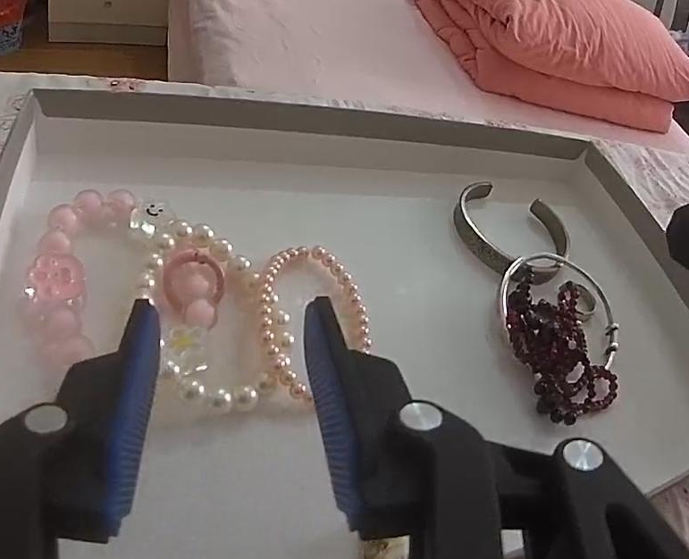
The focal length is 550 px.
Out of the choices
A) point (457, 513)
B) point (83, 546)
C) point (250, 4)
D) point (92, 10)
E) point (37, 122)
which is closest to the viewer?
point (457, 513)

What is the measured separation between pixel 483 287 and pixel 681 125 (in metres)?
2.553

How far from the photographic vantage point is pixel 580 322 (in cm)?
25.4

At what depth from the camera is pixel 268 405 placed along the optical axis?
0.180 meters

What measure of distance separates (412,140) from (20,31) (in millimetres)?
1757

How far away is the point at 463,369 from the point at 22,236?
18.0cm

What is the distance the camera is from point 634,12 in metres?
1.161

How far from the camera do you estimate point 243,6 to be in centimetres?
109.9

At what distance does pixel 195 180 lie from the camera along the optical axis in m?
0.237

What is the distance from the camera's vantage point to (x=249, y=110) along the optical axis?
242mm

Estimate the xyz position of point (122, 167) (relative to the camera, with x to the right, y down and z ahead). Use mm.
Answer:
(-98, -49, 227)

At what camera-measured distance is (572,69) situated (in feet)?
3.524

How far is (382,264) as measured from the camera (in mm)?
240

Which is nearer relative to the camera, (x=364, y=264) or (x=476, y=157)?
(x=364, y=264)

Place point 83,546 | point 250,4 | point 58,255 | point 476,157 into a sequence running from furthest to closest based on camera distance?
point 250,4, point 476,157, point 58,255, point 83,546

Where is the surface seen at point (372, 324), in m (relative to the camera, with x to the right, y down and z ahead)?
(0.011, 0.018, 0.217)

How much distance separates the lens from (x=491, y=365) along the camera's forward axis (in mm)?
221

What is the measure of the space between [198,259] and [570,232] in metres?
0.214

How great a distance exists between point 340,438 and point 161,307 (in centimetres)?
11.3

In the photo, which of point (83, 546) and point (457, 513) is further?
point (83, 546)

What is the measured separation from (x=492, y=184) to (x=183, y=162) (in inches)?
6.73

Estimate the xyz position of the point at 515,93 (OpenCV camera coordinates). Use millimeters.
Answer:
(393, -392, 1135)

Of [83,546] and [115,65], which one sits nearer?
[83,546]
